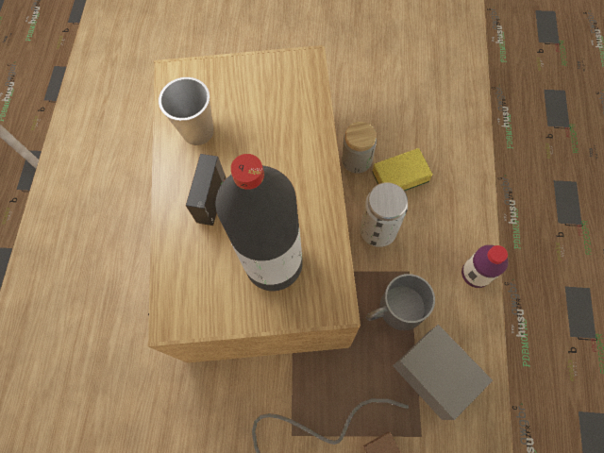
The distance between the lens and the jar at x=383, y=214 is 870 mm.
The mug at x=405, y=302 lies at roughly 965 mm from the camera.
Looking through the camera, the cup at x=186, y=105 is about 820 mm away.
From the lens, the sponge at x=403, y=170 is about 1030 mm away.
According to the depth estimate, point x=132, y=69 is 1184 mm from the camera.
